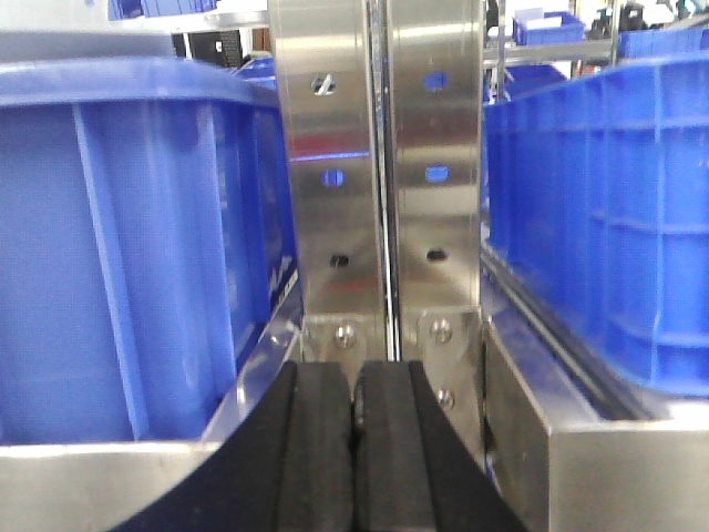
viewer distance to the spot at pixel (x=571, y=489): 8.7 inches
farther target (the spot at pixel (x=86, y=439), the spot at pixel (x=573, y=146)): the spot at pixel (x=573, y=146)
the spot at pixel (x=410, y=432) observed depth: 3.4 inches
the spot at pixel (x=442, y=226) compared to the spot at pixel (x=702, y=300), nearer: the spot at pixel (x=702, y=300)
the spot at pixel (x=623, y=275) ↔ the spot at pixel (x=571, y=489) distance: 4.8 inches
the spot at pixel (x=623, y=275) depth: 11.5 inches
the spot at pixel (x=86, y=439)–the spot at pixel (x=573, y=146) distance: 12.4 inches
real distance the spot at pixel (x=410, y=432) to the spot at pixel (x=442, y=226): 9.2 inches
